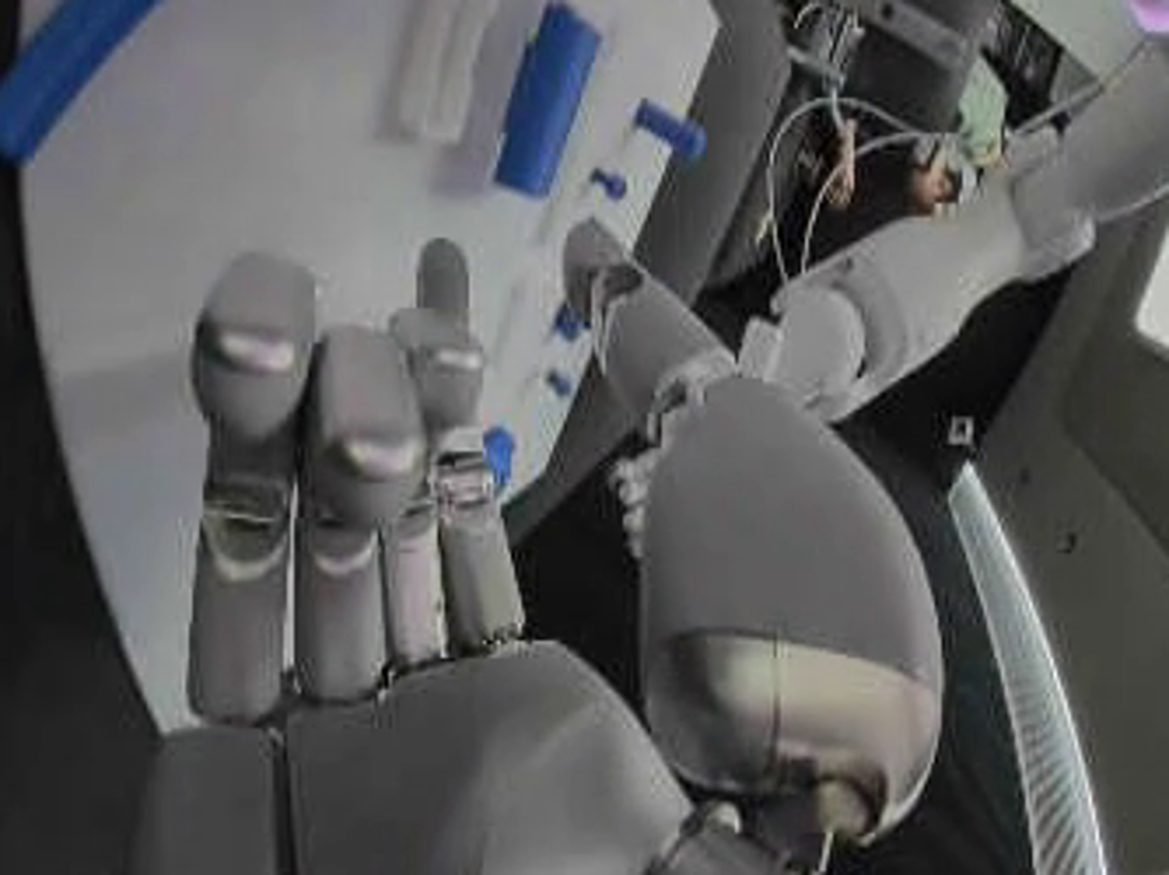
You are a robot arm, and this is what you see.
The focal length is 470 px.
Does the blue cylinder at (540, 96) measure less than 6 centimetres from side to side? (yes/no)
=> Yes.
